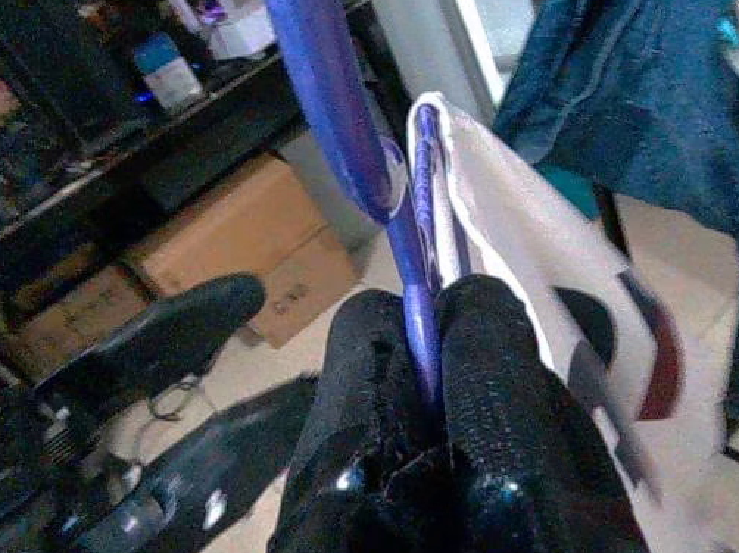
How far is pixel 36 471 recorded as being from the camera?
0.150 metres

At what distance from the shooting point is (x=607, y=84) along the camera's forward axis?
357 millimetres

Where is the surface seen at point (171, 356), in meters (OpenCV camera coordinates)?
(-0.069, 0.028, 0.212)

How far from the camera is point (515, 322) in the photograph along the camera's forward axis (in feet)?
0.259

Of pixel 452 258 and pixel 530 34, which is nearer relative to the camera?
pixel 452 258

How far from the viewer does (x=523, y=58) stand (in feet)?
1.466

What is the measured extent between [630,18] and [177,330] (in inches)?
12.03

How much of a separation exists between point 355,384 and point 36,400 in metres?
0.154

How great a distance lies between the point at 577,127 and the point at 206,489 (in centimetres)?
33.0

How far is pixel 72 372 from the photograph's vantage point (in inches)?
7.89

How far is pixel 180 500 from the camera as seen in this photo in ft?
0.496

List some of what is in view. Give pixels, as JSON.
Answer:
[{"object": "dark cluttered desk", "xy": [83, 133]}]

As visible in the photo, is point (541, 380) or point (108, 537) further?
point (108, 537)

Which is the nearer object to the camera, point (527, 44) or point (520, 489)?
point (520, 489)

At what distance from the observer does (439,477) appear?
0.065 metres

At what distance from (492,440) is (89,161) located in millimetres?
1264

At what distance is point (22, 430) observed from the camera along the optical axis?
6.49 inches

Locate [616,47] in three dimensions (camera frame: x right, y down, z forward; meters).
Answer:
(0.147, -0.137, 0.346)
